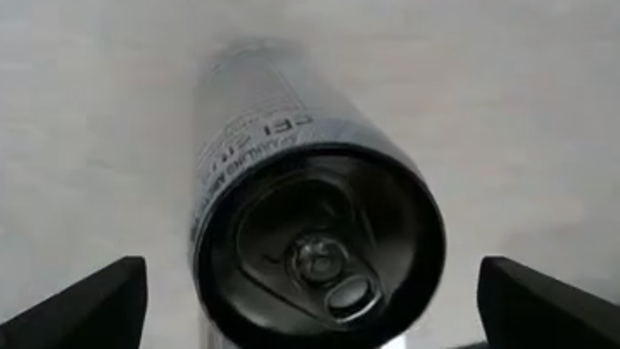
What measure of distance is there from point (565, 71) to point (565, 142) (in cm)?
3.8

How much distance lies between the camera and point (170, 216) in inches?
10.95

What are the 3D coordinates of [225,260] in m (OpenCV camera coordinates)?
(-0.018, 0.018, 0.118)

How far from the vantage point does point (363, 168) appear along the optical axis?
0.115 meters

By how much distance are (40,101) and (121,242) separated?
0.265 feet

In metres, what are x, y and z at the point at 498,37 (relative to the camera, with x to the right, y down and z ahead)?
(0.088, -0.065, 0.275)

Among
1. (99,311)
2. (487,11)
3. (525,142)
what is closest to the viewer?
(99,311)

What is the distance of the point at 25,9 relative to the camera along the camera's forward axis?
229 mm

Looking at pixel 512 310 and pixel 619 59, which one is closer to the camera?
pixel 512 310

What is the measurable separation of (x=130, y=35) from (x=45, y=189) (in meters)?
0.086

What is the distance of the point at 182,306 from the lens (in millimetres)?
299

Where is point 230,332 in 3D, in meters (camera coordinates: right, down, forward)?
(-0.018, 0.035, 0.123)

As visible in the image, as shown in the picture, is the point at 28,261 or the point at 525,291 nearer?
the point at 525,291

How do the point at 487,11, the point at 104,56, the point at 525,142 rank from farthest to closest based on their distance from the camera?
1. the point at 525,142
2. the point at 487,11
3. the point at 104,56

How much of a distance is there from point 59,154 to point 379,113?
0.155 m

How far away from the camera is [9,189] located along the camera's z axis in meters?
0.257

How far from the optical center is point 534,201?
0.315 meters

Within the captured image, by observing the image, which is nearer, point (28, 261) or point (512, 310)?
point (512, 310)

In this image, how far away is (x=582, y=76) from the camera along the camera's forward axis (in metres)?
0.292

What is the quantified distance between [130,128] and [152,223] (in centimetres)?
5.1

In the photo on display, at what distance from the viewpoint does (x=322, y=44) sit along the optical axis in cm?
26.0

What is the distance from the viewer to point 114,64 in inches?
9.64

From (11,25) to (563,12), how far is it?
253 millimetres
